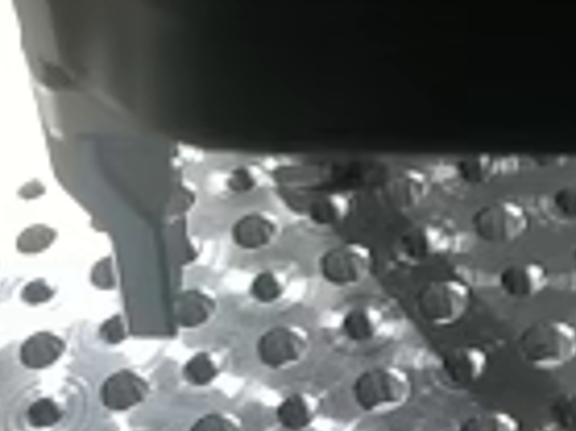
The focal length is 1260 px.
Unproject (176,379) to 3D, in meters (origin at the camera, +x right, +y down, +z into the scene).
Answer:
(-0.019, 0.028, 0.215)

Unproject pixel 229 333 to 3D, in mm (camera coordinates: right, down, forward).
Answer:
(-10, 21, 220)

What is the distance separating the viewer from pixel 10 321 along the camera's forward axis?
233 millimetres

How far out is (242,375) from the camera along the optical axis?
0.697ft

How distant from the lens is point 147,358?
220mm

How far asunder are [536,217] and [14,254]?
9.9cm

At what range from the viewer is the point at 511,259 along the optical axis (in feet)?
0.711

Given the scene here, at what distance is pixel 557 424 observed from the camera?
0.193 metres

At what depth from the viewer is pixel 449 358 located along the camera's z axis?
0.206m

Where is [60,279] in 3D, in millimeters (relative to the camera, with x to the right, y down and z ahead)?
(-43, 12, 237)

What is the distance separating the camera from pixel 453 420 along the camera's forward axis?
0.648 ft

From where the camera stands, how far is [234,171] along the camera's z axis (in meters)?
0.245

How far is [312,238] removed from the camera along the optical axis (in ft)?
0.756
